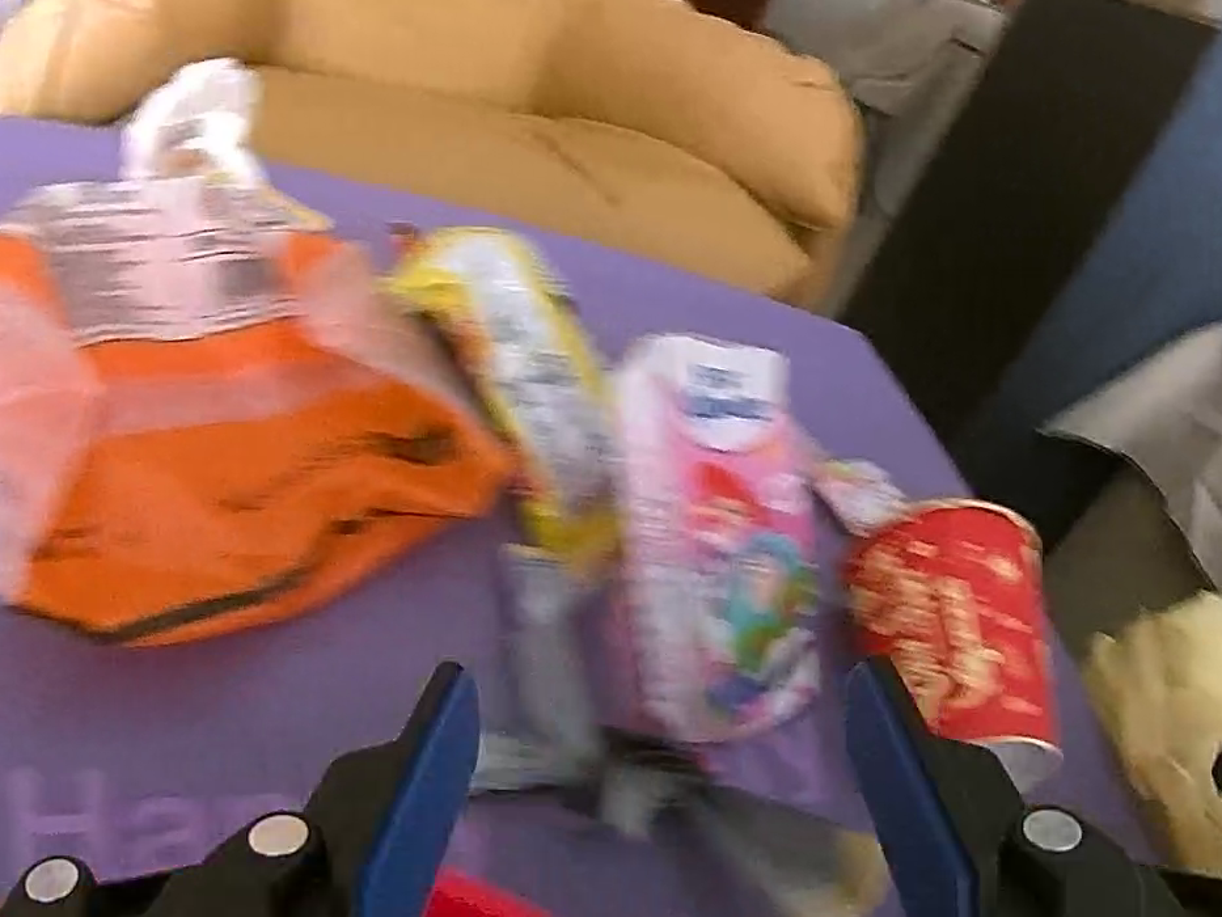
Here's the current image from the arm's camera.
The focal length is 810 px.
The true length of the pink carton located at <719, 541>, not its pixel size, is 0.117 m.
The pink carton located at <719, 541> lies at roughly 0.218 m from the camera.
